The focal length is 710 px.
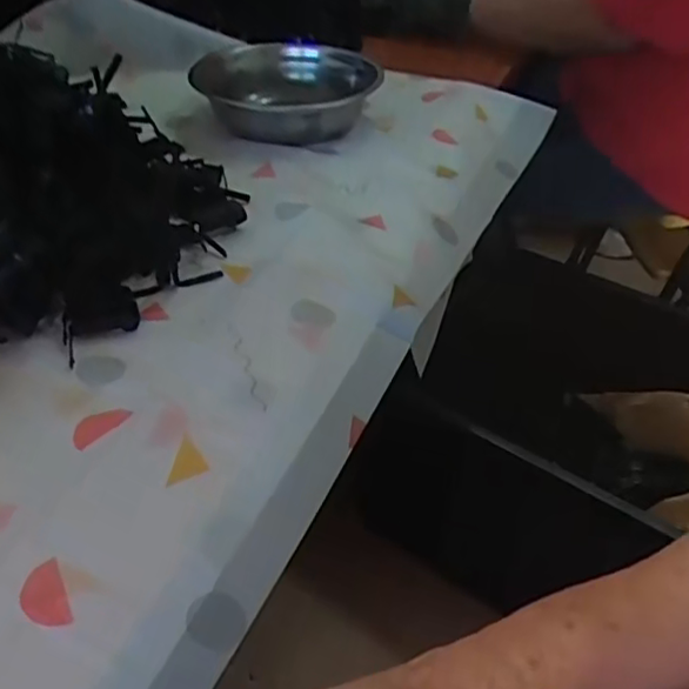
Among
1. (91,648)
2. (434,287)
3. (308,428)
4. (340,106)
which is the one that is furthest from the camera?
(340,106)

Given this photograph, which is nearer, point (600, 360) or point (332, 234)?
point (332, 234)

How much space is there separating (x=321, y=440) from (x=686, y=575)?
0.214 metres

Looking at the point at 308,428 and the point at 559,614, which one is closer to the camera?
the point at 559,614

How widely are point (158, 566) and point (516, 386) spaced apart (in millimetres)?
886

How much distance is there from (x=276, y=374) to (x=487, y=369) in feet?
2.438

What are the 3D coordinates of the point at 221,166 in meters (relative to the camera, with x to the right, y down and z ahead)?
(-0.116, -0.168, 0.666)

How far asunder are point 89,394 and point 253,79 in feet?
1.593

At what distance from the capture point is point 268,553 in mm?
373

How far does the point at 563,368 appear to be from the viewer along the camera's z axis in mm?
1140

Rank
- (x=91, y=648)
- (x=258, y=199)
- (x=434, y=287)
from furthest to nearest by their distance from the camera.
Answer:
(x=258, y=199)
(x=434, y=287)
(x=91, y=648)

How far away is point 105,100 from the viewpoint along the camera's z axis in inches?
24.29

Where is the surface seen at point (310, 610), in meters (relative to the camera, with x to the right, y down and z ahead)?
(-0.044, 0.347, 0.920)

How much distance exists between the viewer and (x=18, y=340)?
480mm

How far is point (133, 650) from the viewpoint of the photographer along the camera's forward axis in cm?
32.5

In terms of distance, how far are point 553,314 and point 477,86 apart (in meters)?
0.388

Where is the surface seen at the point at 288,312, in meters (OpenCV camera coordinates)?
(-0.040, -0.023, 0.512)

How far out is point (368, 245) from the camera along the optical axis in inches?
23.31

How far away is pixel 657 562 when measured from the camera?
28.8 cm

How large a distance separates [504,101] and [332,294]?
444 mm

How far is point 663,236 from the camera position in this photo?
3.373 feet

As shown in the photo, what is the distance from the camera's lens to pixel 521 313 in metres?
1.093

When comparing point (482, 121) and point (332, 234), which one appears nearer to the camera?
point (332, 234)
